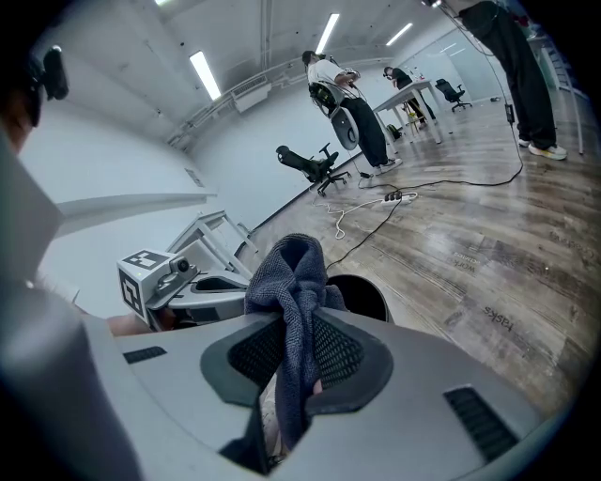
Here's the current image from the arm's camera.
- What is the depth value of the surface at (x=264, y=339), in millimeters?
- Depth: 73 mm.
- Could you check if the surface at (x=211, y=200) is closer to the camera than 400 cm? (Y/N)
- Y
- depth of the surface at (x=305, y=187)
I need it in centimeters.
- Roughly 344.3 cm.
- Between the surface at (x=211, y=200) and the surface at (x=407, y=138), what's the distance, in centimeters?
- It's about 442.3 cm.
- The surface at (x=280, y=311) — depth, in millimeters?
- About 95 mm from the camera.
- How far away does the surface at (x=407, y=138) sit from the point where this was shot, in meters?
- 2.085 m or so.
